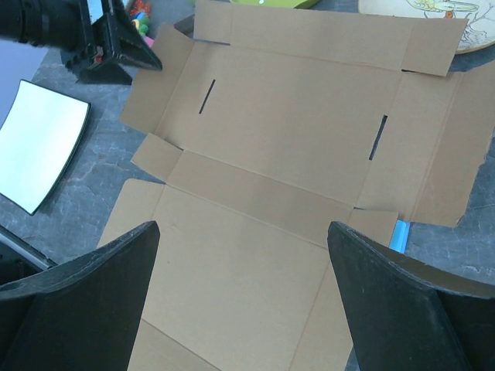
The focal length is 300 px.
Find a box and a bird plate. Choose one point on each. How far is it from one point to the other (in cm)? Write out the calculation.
Box: at (303, 120), depth ≈ 40.8 cm
Bird plate: at (478, 36), depth ≈ 35.0 cm
Gap in the image plane ≈ 21.2 cm
Depth gap = 40.8 − 35.0 = 5.8 cm
Distance = √(gap in the image plane² + depth gap²) = √(21.2² + 5.8²) = 22.0 cm
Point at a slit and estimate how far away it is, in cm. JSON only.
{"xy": [384, 119], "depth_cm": 37.6}
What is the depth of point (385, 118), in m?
0.376
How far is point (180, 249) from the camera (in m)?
0.415
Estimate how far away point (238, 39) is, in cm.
47.7
